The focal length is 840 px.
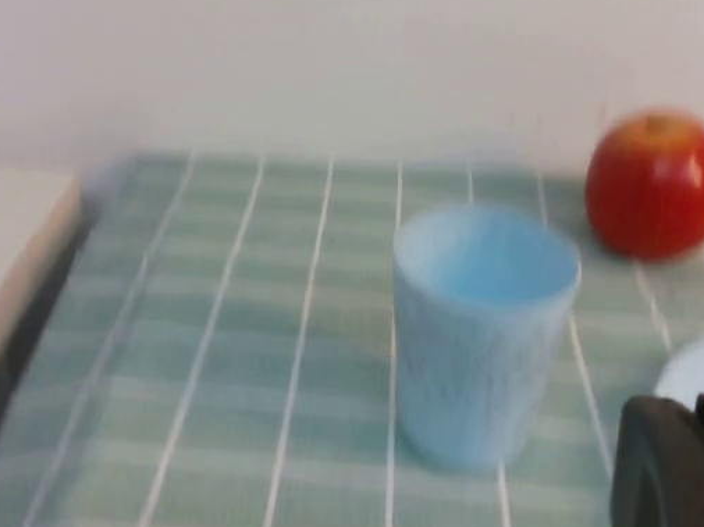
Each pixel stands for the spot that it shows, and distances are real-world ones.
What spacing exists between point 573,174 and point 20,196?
1.254ft

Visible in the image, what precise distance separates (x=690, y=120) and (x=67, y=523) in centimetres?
40.0

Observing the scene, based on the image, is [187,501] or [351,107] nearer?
[187,501]

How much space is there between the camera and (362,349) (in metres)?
0.442

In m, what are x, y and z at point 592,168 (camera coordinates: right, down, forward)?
(0.147, -0.058, 0.515)

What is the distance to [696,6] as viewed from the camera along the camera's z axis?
54.9cm

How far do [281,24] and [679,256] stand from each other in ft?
0.980

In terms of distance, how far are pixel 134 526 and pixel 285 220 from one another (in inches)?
9.77

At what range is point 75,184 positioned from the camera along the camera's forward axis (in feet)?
1.921

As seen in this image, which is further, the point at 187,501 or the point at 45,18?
the point at 45,18

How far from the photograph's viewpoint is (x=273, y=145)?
0.613 m

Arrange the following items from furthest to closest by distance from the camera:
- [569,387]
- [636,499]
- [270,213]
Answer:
[270,213] → [569,387] → [636,499]

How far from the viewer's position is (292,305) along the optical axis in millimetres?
471

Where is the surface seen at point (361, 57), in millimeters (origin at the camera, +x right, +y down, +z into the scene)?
(6, -141, 576)

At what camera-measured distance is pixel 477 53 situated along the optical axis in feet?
1.875

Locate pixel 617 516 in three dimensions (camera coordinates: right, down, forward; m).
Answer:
(0.036, 0.034, 0.116)

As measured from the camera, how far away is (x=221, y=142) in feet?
2.014

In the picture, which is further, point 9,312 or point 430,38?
point 430,38

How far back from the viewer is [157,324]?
1.480 ft

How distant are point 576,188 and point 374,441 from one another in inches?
11.53

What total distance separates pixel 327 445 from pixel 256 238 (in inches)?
7.12

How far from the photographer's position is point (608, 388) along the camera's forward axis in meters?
0.424

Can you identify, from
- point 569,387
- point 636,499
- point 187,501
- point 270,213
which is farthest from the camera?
point 270,213
